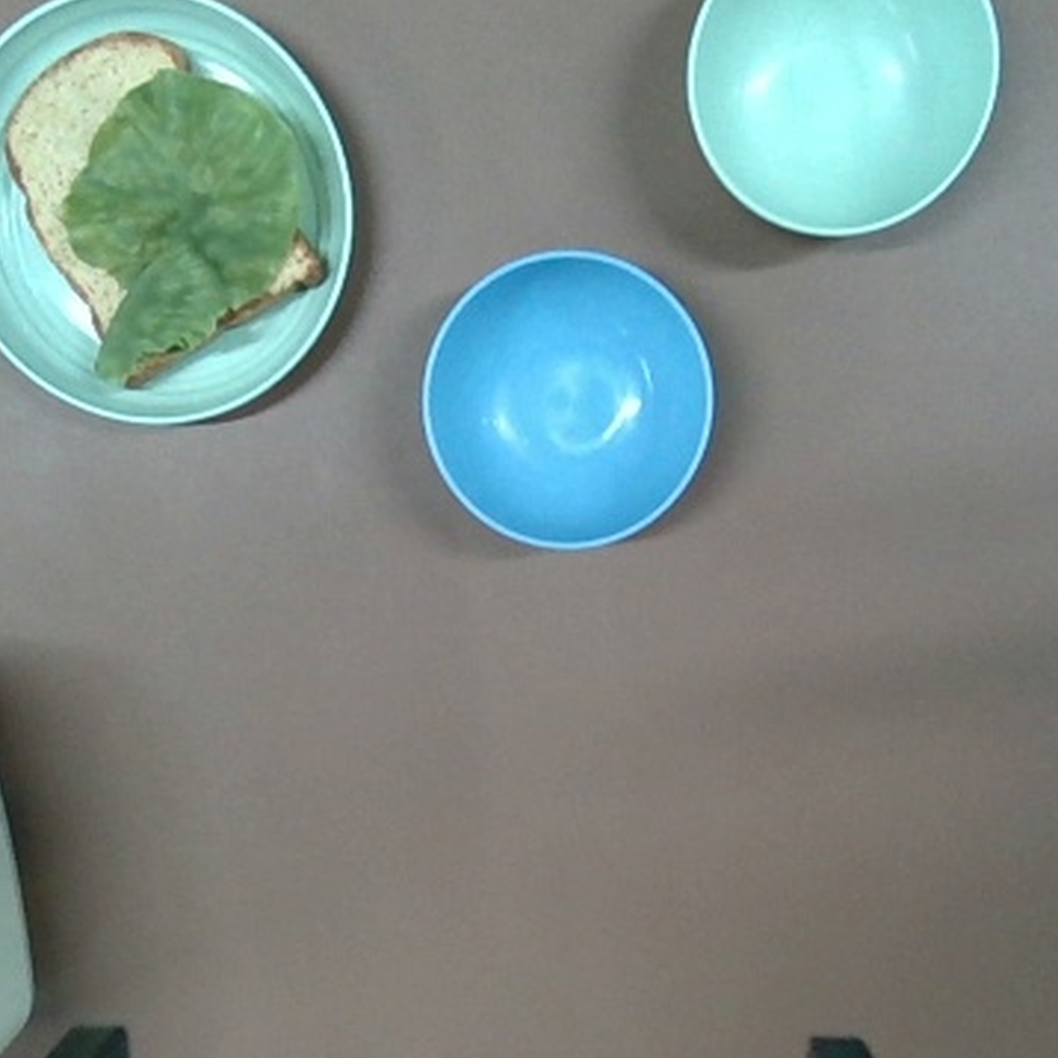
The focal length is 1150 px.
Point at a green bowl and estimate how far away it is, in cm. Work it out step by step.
Location: (843, 60)
Edge pixels: (690, 90), (994, 90)
Apparent size = 994 − 690 = 304 px
Physical size ≈ 13.5 cm
Depth = focal length × physical size ÷ apparent size = 1150 × 13.5 ÷ 304 = 51.1 cm
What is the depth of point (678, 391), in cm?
55.3
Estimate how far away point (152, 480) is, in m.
0.596
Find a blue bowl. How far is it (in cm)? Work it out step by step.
Location: (568, 394)
Edge pixels: (568, 252), (568, 548)
Apparent size = 548 − 252 = 296 px
Physical size ≈ 13.7 cm
Depth = focal length × physical size ÷ apparent size = 1150 × 13.7 ÷ 296 = 53.2 cm
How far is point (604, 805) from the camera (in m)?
0.630
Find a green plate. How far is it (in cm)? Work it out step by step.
Location: (31, 311)
Edge pixels: (0, 349), (291, 58)
Apparent size = √((291 − 0)² + (349 − 58)²) = 412 px
Physical size ≈ 19.8 cm
Depth = focal length × physical size ÷ apparent size = 1150 × 19.8 ÷ 412 = 55.3 cm
